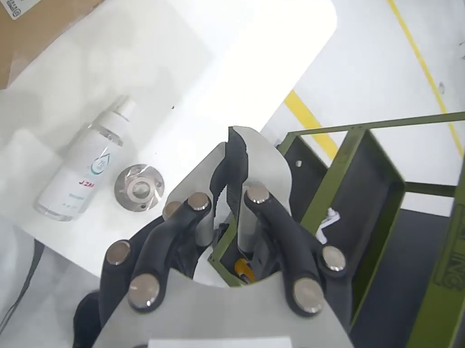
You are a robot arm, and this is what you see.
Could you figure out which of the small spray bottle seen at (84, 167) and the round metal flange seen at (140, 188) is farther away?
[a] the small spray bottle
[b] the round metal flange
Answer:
b
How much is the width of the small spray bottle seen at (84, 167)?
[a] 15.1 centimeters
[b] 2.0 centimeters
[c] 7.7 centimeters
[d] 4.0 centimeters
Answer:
d
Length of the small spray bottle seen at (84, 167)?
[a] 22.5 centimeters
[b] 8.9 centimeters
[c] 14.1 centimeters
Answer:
c
